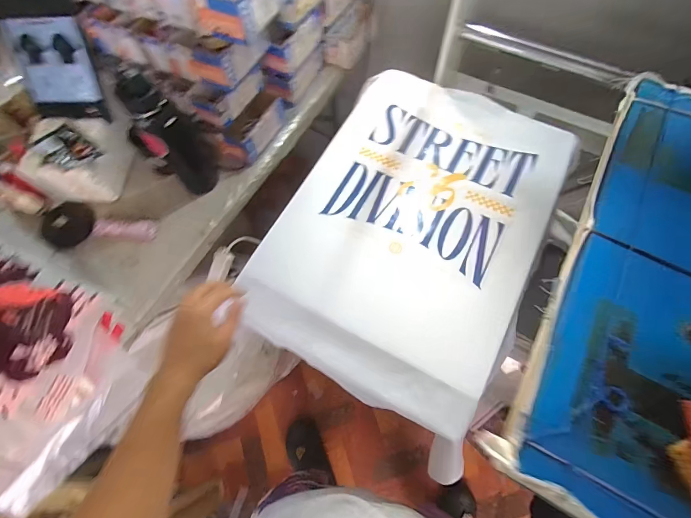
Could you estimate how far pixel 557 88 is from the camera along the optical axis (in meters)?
0.774

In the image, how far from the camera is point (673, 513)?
30.3 centimetres

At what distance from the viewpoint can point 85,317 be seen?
0.618 metres

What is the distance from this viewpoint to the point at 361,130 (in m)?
0.654

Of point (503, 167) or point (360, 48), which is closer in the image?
point (503, 167)

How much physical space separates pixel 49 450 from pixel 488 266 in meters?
0.873

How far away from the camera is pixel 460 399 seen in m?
0.474

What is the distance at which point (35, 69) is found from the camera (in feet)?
2.168

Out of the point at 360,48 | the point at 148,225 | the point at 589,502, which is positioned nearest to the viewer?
the point at 589,502

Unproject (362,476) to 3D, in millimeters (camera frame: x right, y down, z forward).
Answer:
(63, 775, 1208)

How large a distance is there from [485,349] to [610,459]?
0.604 ft

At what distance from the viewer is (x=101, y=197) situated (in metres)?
0.744

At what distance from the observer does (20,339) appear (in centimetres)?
59.9

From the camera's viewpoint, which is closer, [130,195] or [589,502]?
[589,502]

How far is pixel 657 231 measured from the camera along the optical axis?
42.7 centimetres

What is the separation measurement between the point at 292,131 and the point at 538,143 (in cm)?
55.6

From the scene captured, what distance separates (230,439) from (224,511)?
226 mm

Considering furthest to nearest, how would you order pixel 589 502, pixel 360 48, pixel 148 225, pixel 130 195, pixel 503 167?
1. pixel 360 48
2. pixel 130 195
3. pixel 148 225
4. pixel 503 167
5. pixel 589 502

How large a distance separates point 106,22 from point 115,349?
2.088 feet

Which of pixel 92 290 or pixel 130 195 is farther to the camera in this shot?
pixel 130 195

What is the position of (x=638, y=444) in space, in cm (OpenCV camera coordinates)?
(28.6, 18.1, 33.0)

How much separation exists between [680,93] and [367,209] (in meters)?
0.501

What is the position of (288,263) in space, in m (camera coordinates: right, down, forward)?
(-0.092, 0.007, 0.552)
